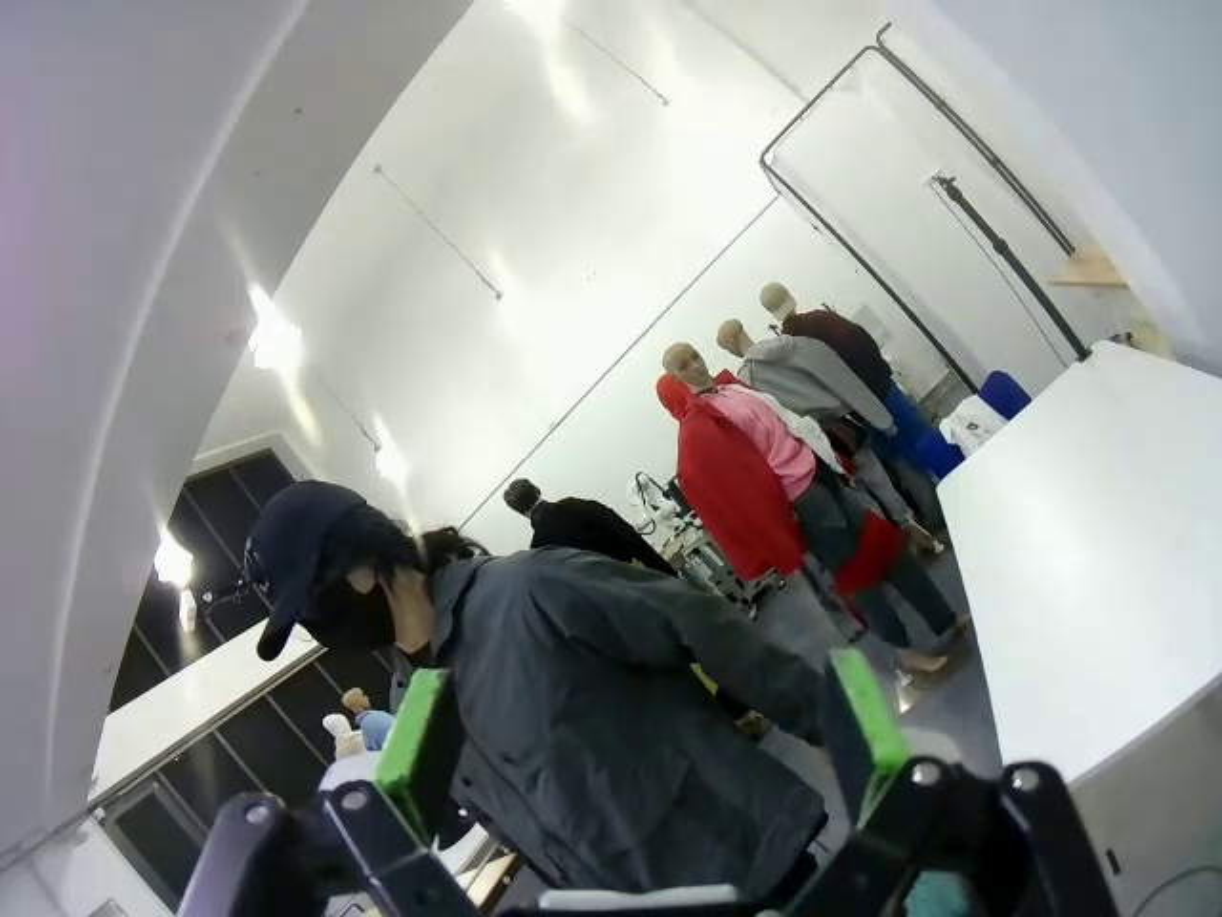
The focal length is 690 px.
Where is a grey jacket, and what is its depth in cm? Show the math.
Pixel: (799, 371)
Endpoints: (755, 345), (891, 426)
Apparent size = sqrt((891 - 755)**2 + (426 - 345)**2) = 158 px
Actual size ~ 82.6 cm
Depth = focal length * actual size / apparent size = 690 * 82.6 / 158 = 360.7 cm
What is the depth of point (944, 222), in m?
3.273
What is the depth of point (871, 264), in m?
3.535
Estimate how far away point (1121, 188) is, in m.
0.953
